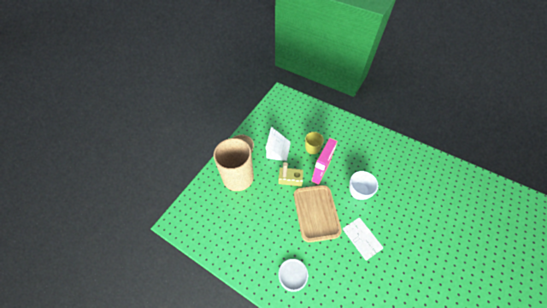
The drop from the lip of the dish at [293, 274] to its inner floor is 0.8 centimetres.
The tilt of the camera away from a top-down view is 32 deg.
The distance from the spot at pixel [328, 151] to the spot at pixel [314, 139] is 14.2 centimetres.
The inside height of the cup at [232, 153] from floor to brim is 11.6 centimetres.
